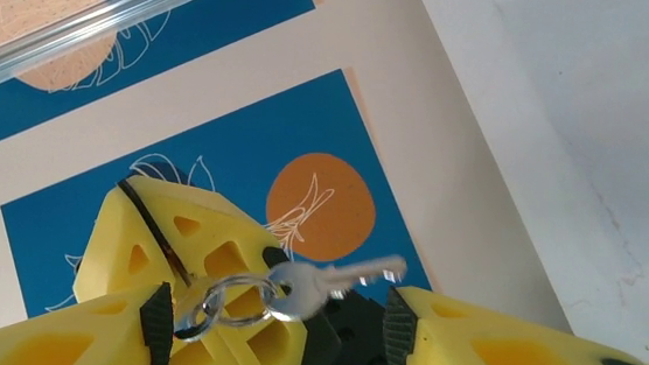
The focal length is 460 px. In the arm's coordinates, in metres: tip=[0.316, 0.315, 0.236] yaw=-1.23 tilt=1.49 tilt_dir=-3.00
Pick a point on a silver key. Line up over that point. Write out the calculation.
Silver key: at (311, 287)
Spot straight below the gripper: (279, 308)
Gap right in the image ~ 0.008 m
Gap up in the image ~ -0.017 m, ignoring height (the point only appears above the landing spot because of the viewpoint)
Image right, in the arm's axes = (cos(yaw), sin(yaw)) = (cos(-1.23), sin(-1.23)) = (0.334, -0.942)
Image up, in the arm's axes = (-sin(yaw), cos(yaw)) = (0.942, 0.334)
Move = gap right * image right + gap up * image up = 0.008 * (0.334, -0.942) + (-0.017) * (0.942, 0.334) = (-0.013, -0.013) m
Target = tip + move = (0.316, 0.315) + (-0.013, -0.013) = (0.303, 0.302) m
Distance to move = sqrt((-0.013)**2 + (-0.013)**2) = 0.018 m
Lined up before the move (within 0.02 m)? 0.018 < 0.02, so yes
